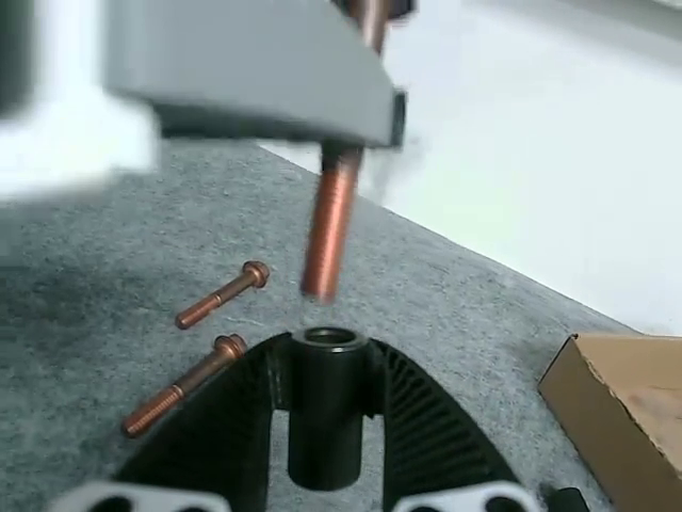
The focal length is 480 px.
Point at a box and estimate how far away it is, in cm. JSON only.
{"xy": [637, 397], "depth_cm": 35.2}
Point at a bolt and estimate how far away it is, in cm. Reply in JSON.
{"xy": [228, 347], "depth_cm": 26.9}
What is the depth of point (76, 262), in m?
0.308
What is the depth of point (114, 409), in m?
0.232
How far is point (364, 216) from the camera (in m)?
0.477
